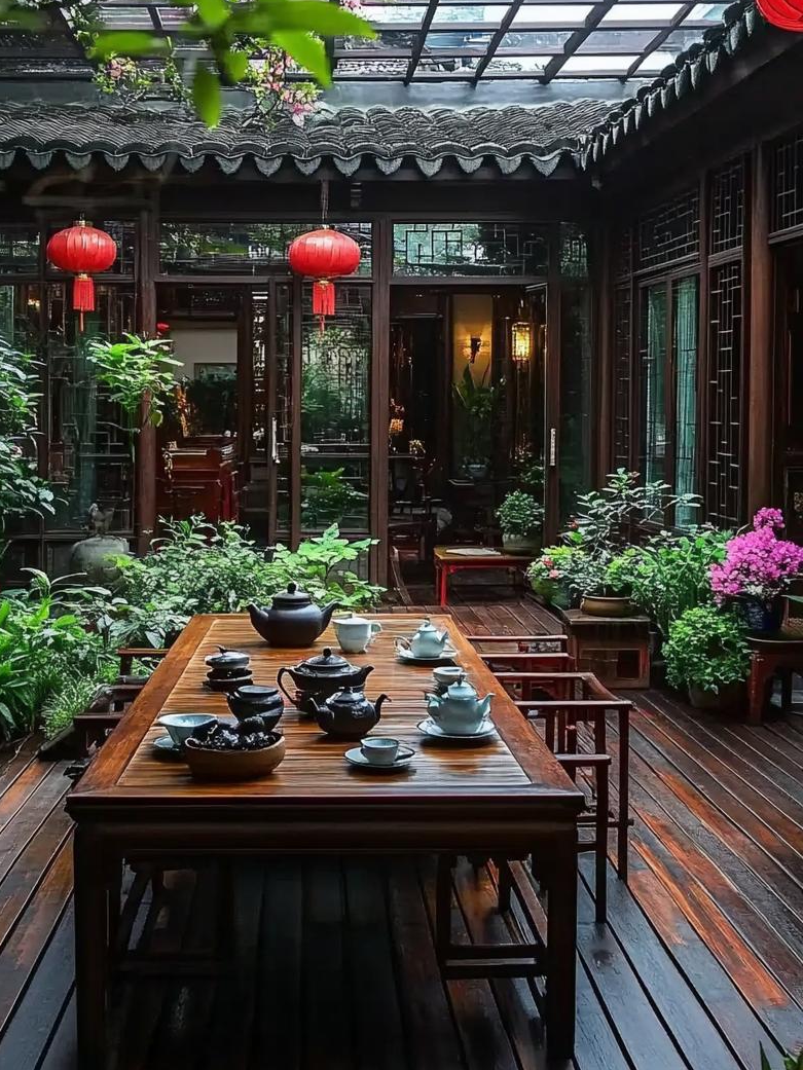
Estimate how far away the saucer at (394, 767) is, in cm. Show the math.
Edge pixels: (343, 756), (415, 756)
Actual span ~ 16.0 cm
Span in the image = 415 - 343 = 72 px
Focal length ~ 1240 px
Distance from the camera = focal length * actual span / span in the image = 1240 * 16.0 / 72 = 275.6 cm
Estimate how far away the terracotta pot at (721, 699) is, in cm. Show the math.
Edge pixels: (688, 699), (746, 694)
Actual span ~ 27.5 cm
Span in the image = sqrt((746 - 688)**2 + (699 - 694)**2) = 58 px
Distance from the camera = focal length * actual span / span in the image = 1240 * 27.5 / 58 = 587.9 cm
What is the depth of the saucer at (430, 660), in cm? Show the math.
Edge pixels: (395, 654), (456, 656)
Actual span ~ 19.0 cm
Span in the image = sqrt((456 - 395)**2 + (656 - 654)**2) = 61 px
Distance from the camera = focal length * actual span / span in the image = 1240 * 19.0 / 61 = 386.2 cm
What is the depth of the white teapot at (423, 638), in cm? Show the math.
Edge pixels: (396, 642), (449, 642)
Actual span ~ 16.6 cm
Span in the image = 449 - 396 = 53 px
Distance from the camera = focal length * actual span / span in the image = 1240 * 16.6 / 53 = 388.4 cm
